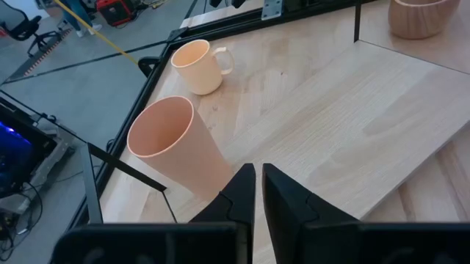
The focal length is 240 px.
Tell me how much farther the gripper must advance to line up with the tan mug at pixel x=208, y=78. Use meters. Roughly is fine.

0.40 meters

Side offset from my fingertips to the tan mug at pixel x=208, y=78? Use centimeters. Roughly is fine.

left: 7 centimeters

